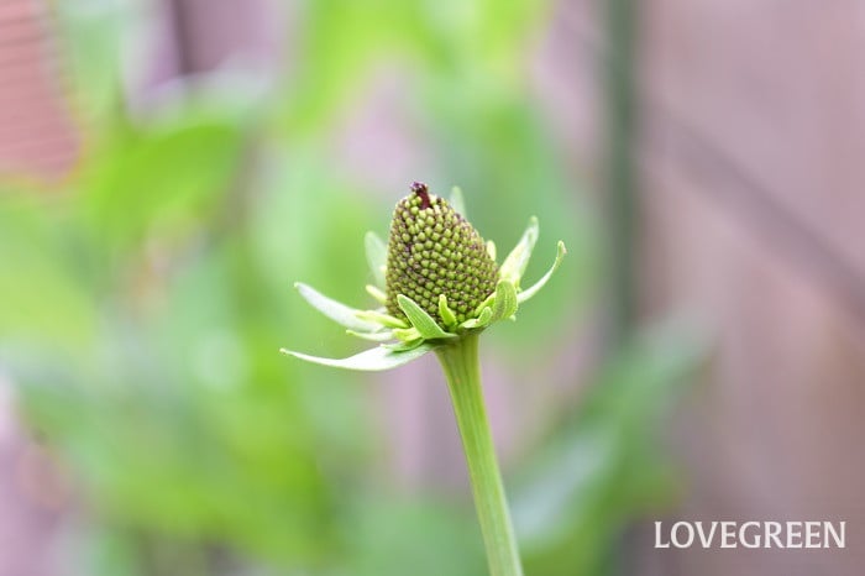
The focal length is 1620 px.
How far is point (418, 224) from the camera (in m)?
0.272
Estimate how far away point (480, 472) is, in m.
0.264
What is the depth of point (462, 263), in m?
0.271
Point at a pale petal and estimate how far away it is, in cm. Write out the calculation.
Location: (368, 359)
Edges: (281, 351), (434, 346)
Size in the image = √((434 − 281)² + (351 − 346)²) = 153 px
Actual size ≈ 2.5 cm
Distance = focal length × actual size ÷ size in the image = 1620 × 2.5 ÷ 153 = 26.5 cm
